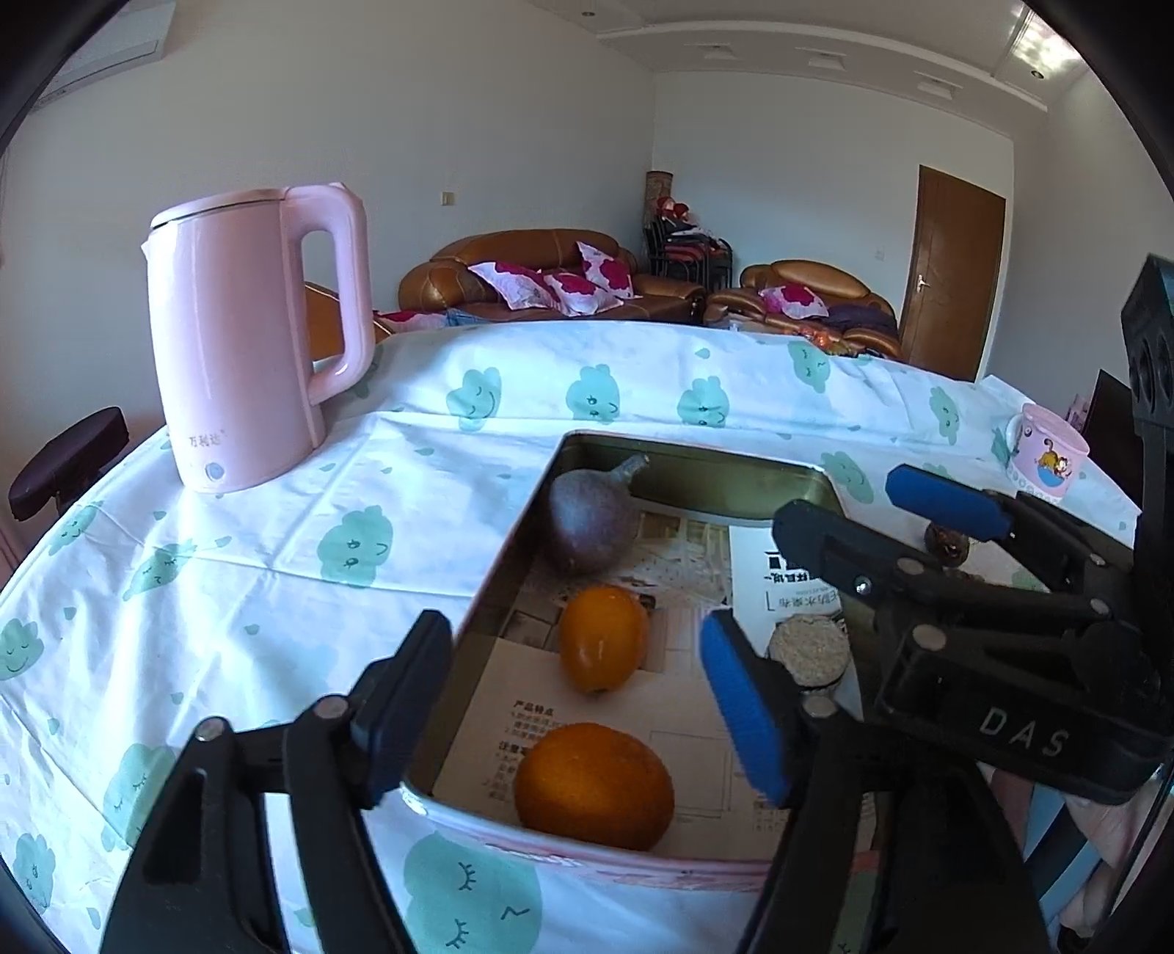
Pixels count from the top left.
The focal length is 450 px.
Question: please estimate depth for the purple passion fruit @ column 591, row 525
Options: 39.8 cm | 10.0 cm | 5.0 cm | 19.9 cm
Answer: 19.9 cm

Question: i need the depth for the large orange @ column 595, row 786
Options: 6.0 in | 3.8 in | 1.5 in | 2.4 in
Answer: 3.8 in

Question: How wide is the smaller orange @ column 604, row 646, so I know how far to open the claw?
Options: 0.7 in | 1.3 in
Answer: 1.3 in

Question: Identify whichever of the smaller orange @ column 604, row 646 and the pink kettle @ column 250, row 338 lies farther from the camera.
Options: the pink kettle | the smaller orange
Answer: the pink kettle

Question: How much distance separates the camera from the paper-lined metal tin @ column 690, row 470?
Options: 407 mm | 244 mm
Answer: 244 mm

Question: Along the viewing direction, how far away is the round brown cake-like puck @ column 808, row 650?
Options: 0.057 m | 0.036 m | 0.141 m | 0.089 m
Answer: 0.141 m

